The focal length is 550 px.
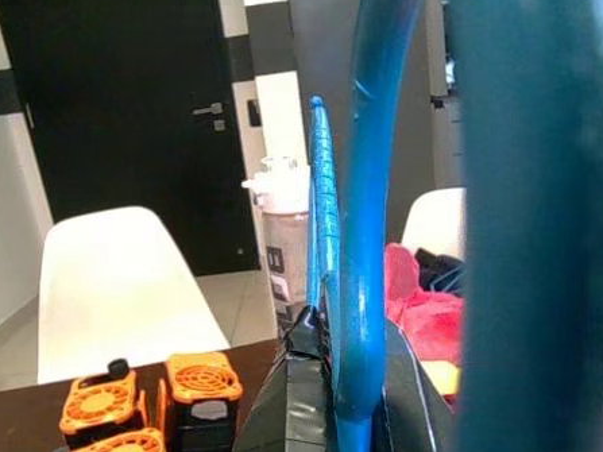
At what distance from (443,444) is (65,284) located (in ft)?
3.831

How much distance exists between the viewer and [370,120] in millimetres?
71

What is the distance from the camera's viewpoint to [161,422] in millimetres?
438

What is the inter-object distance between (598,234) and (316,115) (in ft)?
0.481

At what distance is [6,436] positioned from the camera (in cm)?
56.4

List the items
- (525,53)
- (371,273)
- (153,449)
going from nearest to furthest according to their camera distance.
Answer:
(525,53)
(371,273)
(153,449)

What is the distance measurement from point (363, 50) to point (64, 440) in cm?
58.7

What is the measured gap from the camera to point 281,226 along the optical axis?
0.512 meters

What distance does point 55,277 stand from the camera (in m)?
1.116

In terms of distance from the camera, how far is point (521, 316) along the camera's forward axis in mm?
41

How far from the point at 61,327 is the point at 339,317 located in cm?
115.9

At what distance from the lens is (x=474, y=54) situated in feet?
0.138

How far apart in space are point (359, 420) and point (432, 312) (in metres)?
0.417

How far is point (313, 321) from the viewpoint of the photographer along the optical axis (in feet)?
0.303

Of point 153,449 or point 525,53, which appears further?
point 153,449

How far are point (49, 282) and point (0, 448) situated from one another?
614 millimetres

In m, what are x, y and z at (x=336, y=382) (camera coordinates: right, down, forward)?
(0.005, 0.020, 0.070)

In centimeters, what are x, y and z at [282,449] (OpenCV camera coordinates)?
(-0.2, 2.7, 6.5)

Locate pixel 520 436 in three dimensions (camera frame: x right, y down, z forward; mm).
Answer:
(17, 17, 43)

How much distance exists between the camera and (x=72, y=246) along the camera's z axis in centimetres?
113.3

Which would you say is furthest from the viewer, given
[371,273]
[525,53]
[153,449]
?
[153,449]

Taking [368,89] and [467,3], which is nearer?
[467,3]

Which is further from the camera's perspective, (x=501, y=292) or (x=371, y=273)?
(x=371, y=273)
